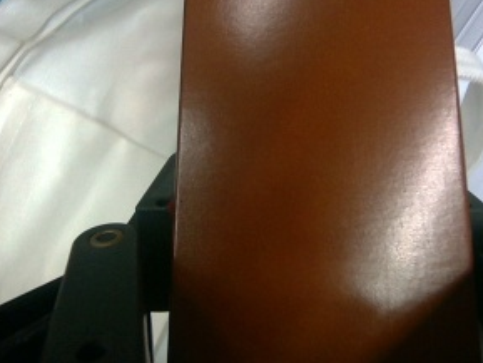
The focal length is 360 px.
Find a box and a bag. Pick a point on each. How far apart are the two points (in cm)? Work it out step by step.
Box: pixel (316, 154), depth ~ 7.3 cm
Bag: pixel (49, 163), depth ~ 22.5 cm
Gap across the image ~ 14.4 cm
Depth gap = 22.5 - 7.3 = 15.2 cm
Straight-line distance = sqrt(gap across the image**2 + depth gap**2) = sqrt(14.4**2 + 15.2**2) = 20.9 cm
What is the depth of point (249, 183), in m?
0.072
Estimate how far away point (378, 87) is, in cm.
7.5
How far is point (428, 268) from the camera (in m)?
0.069
